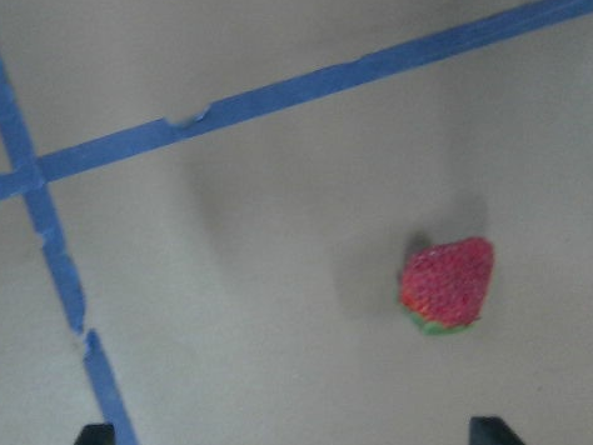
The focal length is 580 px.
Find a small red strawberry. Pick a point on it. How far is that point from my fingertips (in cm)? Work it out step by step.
Where the fingertips would meet: at (288, 434), depth ≈ 16.0 cm
Small red strawberry: at (447, 276), depth ≈ 20.6 cm
Forward = object depth − fingertip depth = 20.6 − 16.0 = 4.6 cm
Right of the fingertips ≈ 6.0 cm
Down from the fingertips ≈ -4.0 cm
Total distance = √(forward² + right² + down²) = √(4.6² + 6.0² + (-4.0)²) = 8.6 cm
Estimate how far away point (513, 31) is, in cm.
21.7
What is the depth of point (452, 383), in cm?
24.4
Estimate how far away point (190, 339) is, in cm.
23.1
